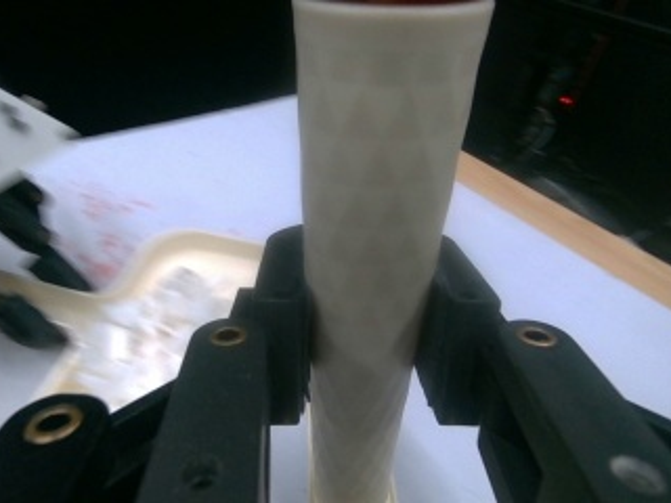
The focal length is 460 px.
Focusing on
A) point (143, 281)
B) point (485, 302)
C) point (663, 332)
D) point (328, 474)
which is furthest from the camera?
point (663, 332)

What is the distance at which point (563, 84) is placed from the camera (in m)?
1.719

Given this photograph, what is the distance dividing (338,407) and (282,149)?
39.4 centimetres

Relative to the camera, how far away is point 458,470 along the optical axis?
231 millimetres

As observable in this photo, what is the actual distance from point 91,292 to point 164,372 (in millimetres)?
67

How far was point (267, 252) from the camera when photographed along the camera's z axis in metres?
0.093

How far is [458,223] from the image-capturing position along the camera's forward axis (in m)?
0.403

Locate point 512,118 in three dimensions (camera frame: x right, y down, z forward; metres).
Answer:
(0.654, -0.493, 1.704)

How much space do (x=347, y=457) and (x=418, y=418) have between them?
153 millimetres

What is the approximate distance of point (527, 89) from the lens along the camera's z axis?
168.2 centimetres

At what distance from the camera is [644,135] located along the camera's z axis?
1583 mm

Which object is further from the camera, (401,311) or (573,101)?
(573,101)

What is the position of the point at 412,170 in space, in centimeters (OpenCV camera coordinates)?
(1.1, -1.1, 6.5)

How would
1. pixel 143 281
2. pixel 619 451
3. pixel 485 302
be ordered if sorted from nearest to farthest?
1. pixel 619 451
2. pixel 485 302
3. pixel 143 281

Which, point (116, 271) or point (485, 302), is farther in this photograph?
point (116, 271)

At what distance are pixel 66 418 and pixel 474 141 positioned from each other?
1.590 m

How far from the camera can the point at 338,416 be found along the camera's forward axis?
0.321 ft

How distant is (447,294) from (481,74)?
1441mm

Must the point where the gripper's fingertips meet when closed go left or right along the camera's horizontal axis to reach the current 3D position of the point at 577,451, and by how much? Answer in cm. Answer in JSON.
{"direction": "right", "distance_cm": 2.1}

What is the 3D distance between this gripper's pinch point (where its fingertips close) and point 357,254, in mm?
40

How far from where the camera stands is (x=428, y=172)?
0.066m

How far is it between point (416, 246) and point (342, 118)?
0.024 m

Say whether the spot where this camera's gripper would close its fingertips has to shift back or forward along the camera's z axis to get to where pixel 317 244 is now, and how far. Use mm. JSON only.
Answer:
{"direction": "back", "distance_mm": 37}

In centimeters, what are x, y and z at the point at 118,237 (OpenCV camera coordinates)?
(-15.8, -1.0, 32.7)

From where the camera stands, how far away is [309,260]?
8.1 cm

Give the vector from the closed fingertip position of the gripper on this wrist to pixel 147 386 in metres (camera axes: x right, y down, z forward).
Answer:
(-0.105, 0.066, 0.127)

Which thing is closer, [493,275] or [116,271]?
[116,271]
